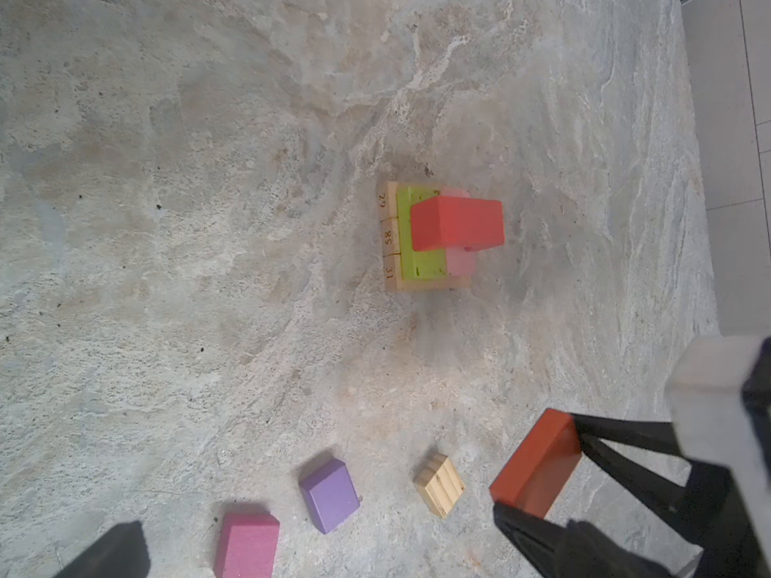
> Where should a highlight box go to cover the orange block at x=527, y=487, left or right?
right
> A graduated filter darkens the photo progressively toward its bottom edge. Which of the magenta cube at x=249, y=531 or the red block at x=461, y=222 gets darkened more?
the magenta cube
> If the photo were mistakenly rotated 180 degrees and then flipped left-to-right, which side of centre would the magenta cube at x=249, y=531 be on, left or right?
left
> If every pixel's y were replaced by height minus y, which side would the magenta cube at x=249, y=531 land on, right or left?
left
> Seen from the camera, is the motion right or left when the hand shifts sideways from where the purple cube at x=328, y=489 is to where the orange block at x=527, y=487 is?
right
> Would a leftward swipe starting at the purple cube at x=328, y=489, as seen by the camera, head toward the red block at x=461, y=222?
no
